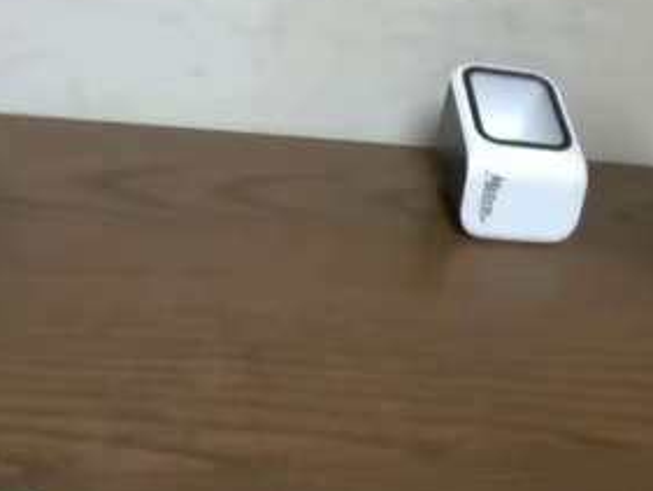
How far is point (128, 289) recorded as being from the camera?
42.1 centimetres

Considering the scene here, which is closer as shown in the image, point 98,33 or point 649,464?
point 649,464

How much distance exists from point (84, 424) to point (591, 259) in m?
0.352

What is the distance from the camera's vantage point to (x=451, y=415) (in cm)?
36.3

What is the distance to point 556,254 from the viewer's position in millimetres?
519

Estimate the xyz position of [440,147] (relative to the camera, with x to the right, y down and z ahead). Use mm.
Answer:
(91, -77, 593)

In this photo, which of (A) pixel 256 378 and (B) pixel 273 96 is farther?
(B) pixel 273 96

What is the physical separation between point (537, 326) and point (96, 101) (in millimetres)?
372

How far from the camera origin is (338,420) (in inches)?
13.90

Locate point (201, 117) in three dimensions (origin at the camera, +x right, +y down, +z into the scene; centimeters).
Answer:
(-9.6, -10.0, 61.2)

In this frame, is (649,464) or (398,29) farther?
(398,29)

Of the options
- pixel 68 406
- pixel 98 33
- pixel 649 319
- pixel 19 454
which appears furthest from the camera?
pixel 98 33

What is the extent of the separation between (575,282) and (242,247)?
21.7 centimetres

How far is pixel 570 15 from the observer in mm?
601

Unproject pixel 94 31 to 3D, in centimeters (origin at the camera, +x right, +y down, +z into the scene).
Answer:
(-16.5, -15.3, 56.9)

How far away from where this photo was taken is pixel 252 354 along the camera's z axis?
386 millimetres

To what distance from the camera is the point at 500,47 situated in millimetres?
609

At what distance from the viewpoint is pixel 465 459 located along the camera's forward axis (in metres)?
0.340

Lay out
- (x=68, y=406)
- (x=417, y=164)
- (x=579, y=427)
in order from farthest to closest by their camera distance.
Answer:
(x=417, y=164), (x=579, y=427), (x=68, y=406)

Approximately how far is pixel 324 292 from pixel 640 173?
383 mm

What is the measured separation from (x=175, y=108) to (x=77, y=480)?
1.181 feet

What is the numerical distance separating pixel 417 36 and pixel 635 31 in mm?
188

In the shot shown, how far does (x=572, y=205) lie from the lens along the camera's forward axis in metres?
0.504
